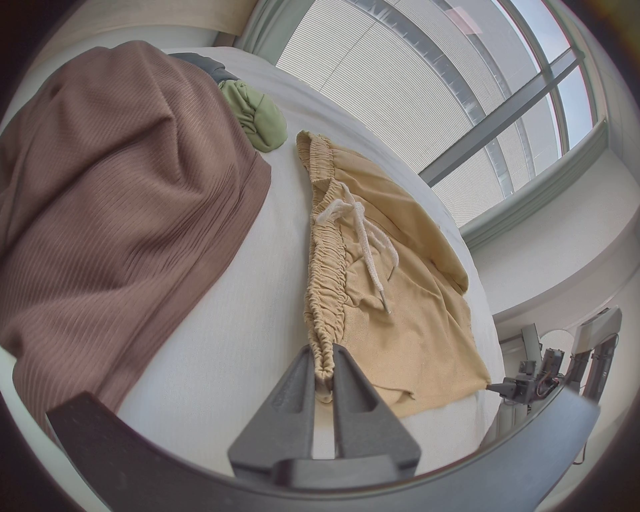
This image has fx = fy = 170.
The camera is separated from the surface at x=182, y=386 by 6.2 cm.
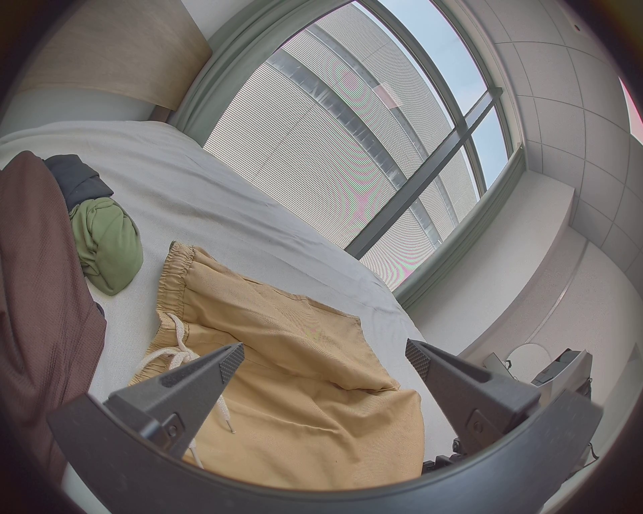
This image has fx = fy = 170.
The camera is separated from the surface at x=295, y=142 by 96.8 cm.
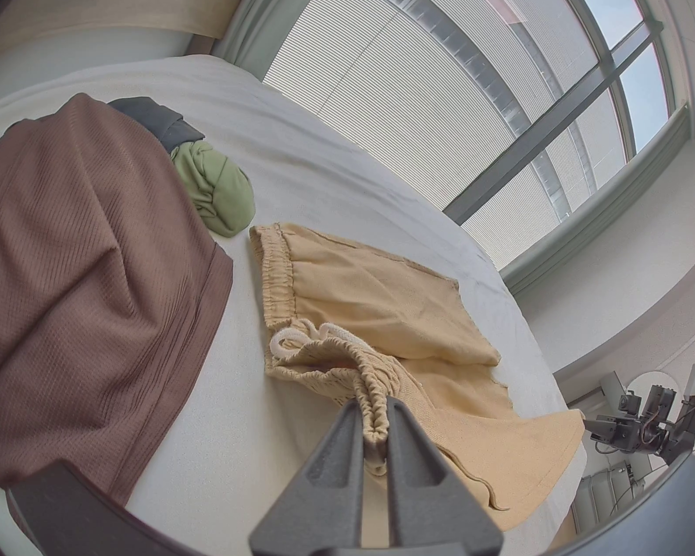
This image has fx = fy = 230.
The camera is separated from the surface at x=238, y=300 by 20.3 cm.
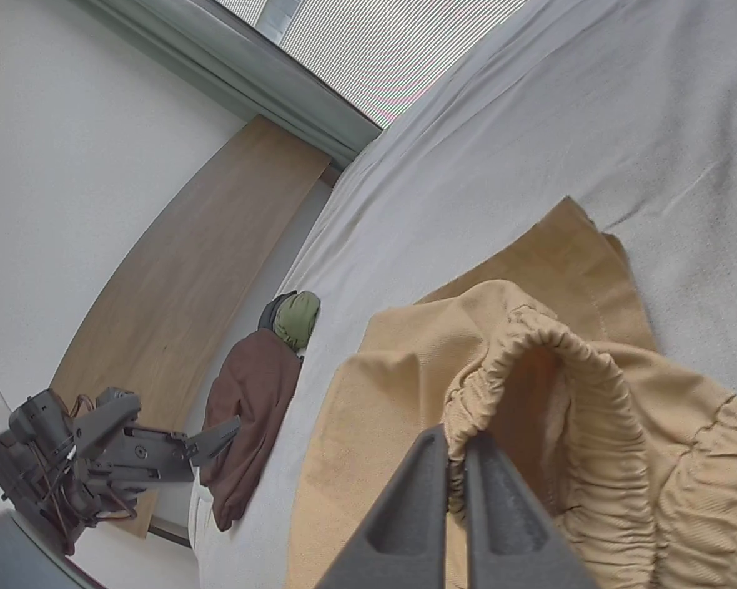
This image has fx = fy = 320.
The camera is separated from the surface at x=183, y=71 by 119.3 cm.
